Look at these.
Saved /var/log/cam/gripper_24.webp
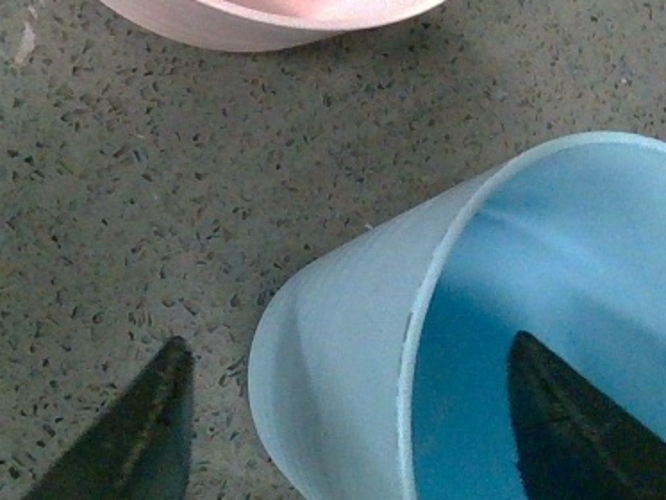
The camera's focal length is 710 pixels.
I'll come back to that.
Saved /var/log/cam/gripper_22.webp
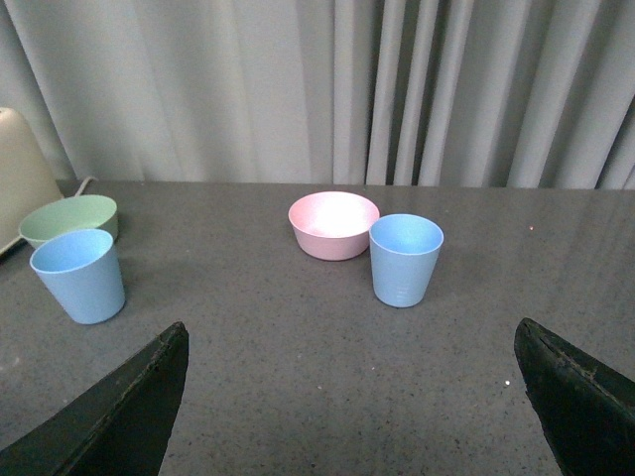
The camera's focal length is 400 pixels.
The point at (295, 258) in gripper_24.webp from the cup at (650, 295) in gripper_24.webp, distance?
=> 75 millimeters
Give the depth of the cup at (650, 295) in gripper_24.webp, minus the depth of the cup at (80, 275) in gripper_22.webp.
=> -259 millimeters
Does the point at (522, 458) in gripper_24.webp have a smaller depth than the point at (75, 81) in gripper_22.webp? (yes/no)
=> yes
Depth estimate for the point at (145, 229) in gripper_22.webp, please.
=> 591 millimeters
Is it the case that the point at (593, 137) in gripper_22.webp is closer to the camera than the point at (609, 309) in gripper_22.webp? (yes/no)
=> no
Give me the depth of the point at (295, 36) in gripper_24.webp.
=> 131 millimeters
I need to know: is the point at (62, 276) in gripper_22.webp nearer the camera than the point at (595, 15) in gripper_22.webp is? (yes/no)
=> yes
